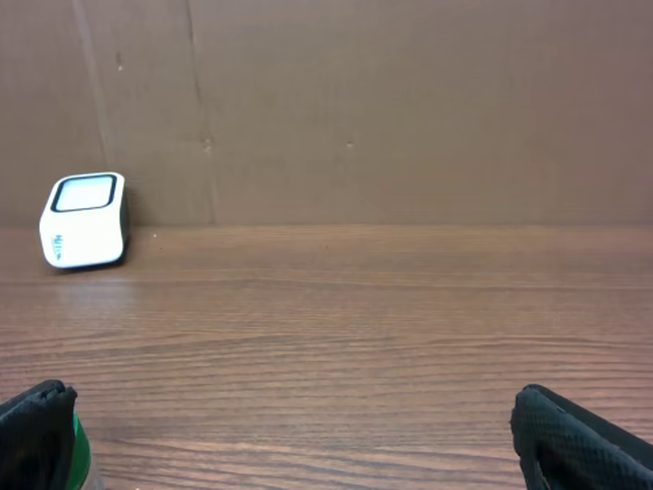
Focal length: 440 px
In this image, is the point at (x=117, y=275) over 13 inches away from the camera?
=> Yes.
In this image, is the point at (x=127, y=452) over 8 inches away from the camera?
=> Yes.
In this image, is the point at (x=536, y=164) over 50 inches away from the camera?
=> No.
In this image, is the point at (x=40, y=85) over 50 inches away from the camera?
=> No.
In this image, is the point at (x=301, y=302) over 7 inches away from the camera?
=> Yes.
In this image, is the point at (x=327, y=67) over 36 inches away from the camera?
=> No.
